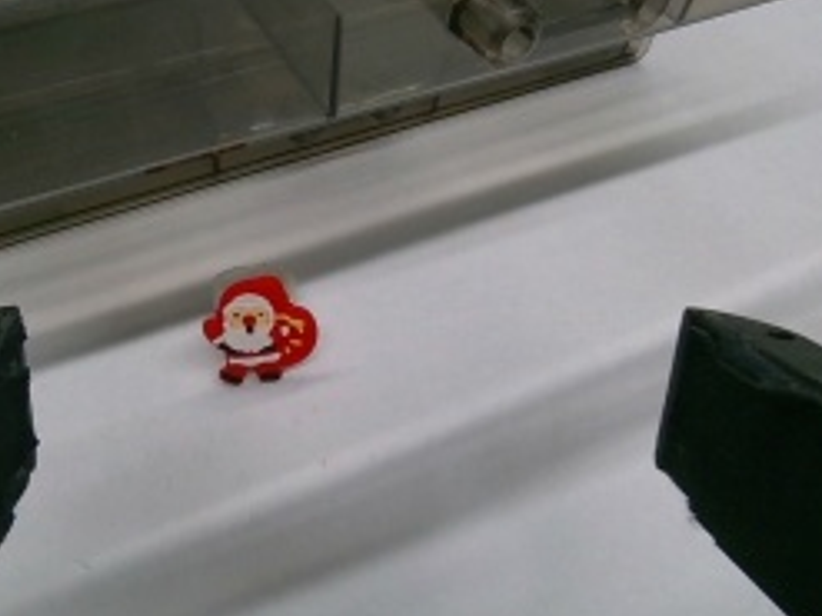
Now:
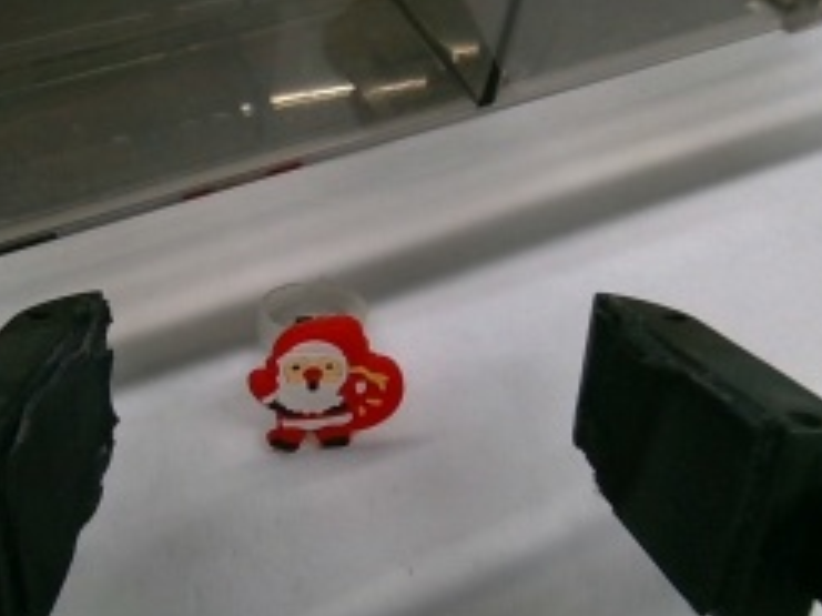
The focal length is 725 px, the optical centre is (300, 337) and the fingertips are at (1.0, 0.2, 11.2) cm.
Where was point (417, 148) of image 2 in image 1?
[340, 168]
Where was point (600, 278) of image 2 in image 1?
[478, 259]
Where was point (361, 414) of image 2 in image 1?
[287, 353]
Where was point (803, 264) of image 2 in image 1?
[632, 247]
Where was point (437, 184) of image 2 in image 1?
[355, 195]
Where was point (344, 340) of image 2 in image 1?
[271, 294]
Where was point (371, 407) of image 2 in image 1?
[294, 347]
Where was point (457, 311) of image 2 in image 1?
[367, 284]
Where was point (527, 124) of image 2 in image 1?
[427, 150]
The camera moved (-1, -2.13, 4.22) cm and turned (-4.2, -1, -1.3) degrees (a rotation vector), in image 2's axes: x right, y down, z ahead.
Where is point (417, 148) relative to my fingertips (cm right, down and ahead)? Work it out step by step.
Same point in image 1: (340, 168)
Lens distortion: small
With the camera's turn undone = (340, 168) rotated by (4.2, 1, 1.3) degrees = (358, 112)
Shift in x = 358 - 417 = -59 px
Pixels from centre = 358 - 300 = 58 px
Depth = (focal length * move right - pixels from centre * move ahead) / shift = (725 * (-1) - 58 * 4.22) / (-59) = (-725 - 244.76) / (-59) = -969.76 / (-59) = 16.4 cm
Right of the camera = (x - centre x) * depth / focal length = (417 - 300) * 16.4 / 725 = 2.6 cm
Down from the camera = (y - centre y) * depth / focal length = (148 - 337) * 16.4 / 725 = -4.3 cm
From the fingertips = (right, down, depth) - fingertips = (2.6, -4.3, 16.4) - (1.0, 0.2, 11.2) = (1.6, -4.5, 5.2) cm
Between the fingers? no
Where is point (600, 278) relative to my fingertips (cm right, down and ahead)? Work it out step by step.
Same point in image 1: (478, 259)
Lens distortion: small
With the camera's turn undone = (478, 259) rotated by (4.2, 1, 1.3) degrees = (496, 209)
Shift in x = 496 - 600 = -104 px
Pixels from centre = 496 - 300 = 196 px
Depth = (focal length * move right - pixels from centre * move ahead) / shift = (725 * (-1) - 196 * 4.22) / (-104) = (-725 - 827.12) / (-104) = -1552.12 / (-104) = 14.9 cm
Right of the camera = (x - centre x) * depth / focal length = (600 - 300) * 14.9 / 725 = 6.2 cm
Down from the camera = (y - centre y) * depth / focal length = (278 - 337) * 14.9 / 725 = -1.2 cm
From the fingertips = (right, down, depth) - fingertips = (6.2, -1.2, 14.9) - (1.0, 0.2, 11.2) = (5.2, -1.4, 3.7) cm
Between the fingers? no
